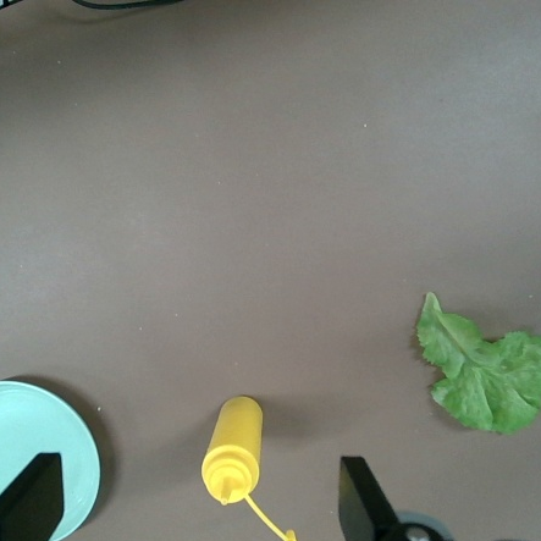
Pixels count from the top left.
Question: If you extend the line from the leaf through the yellow squeeze bottle at (231, 463) beyond the yellow squeeze bottle at (231, 463), does it keep heading left or right horizontally?
Answer: Left

Question: Which thirds line could the leaf reach without crossing the centre of the frame: right or left?
Answer: Right

